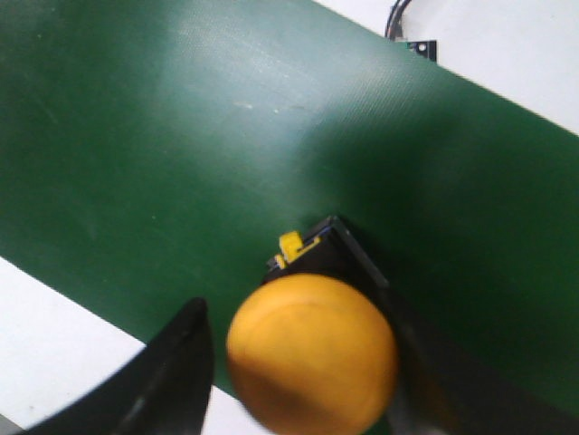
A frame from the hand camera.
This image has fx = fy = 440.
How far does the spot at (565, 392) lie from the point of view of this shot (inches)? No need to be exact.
Approximately 6 in.
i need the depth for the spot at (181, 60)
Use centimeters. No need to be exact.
Approximately 16 cm.
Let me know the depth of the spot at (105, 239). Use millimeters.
Approximately 173 mm.
